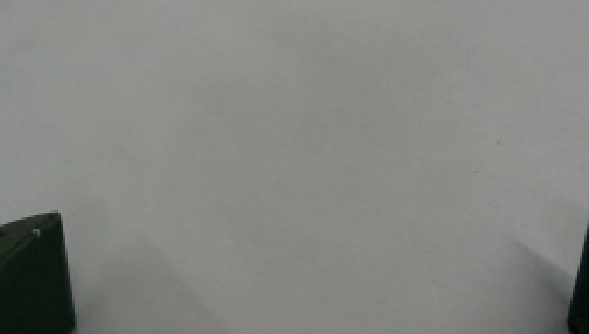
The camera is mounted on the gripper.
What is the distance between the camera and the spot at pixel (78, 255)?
0.099 m or so.
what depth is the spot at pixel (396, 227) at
Approximately 0.104 m.
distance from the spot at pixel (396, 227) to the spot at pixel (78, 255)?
0.064 m or so.
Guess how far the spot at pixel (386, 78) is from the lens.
It's roughly 0.123 m from the lens.
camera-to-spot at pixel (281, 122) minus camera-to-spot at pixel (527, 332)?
0.022 m, approximately.
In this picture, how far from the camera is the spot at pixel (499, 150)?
0.114 m or so.
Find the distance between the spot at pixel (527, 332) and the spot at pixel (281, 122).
roughly 0.066 m
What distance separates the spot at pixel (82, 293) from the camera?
Looks like 0.095 m.
